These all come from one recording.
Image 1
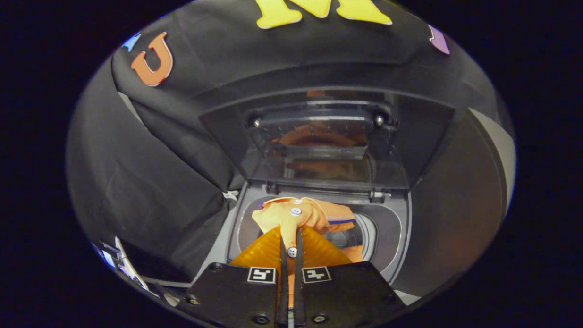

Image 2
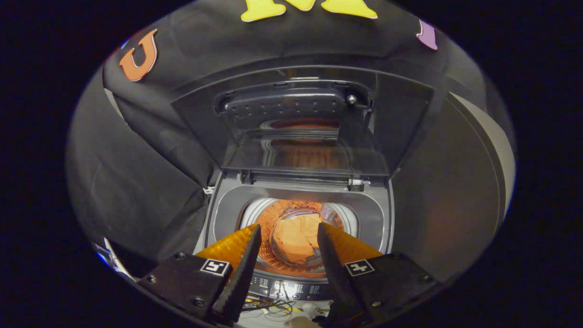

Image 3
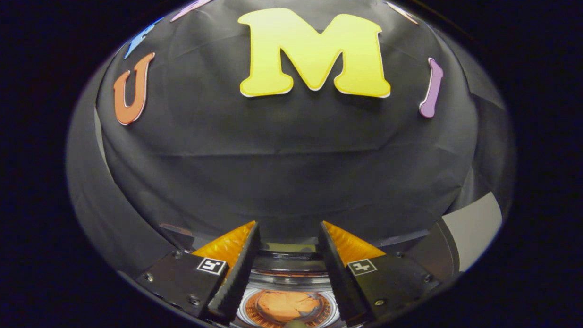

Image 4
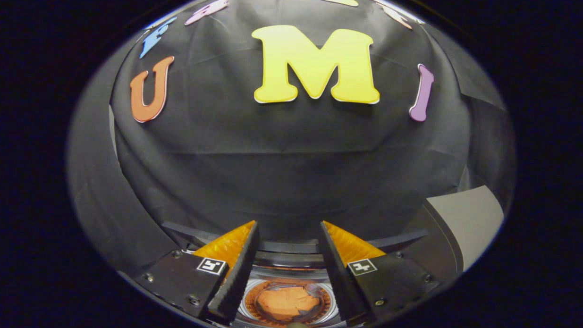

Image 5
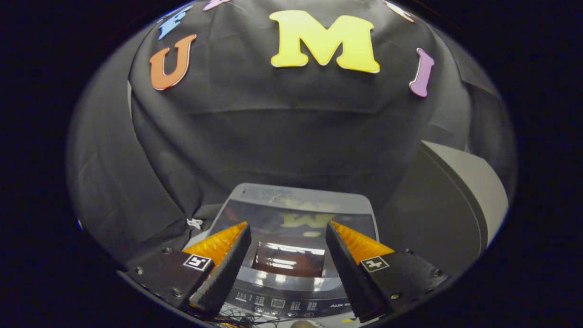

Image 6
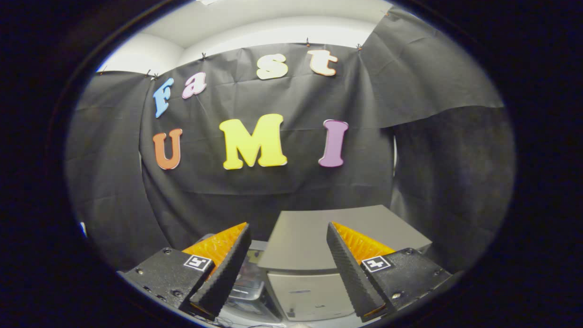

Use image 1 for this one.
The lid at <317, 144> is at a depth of 19.8 cm.
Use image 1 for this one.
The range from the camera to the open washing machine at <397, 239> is 19.3 cm.
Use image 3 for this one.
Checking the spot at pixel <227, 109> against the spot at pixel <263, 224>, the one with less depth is the spot at pixel <227, 109>.
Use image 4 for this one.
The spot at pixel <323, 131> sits 44.1 cm from the camera.
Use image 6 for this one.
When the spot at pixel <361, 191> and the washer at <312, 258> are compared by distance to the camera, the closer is the washer at <312, 258>.
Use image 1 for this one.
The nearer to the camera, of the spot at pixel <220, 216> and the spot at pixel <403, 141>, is the spot at pixel <403, 141>.
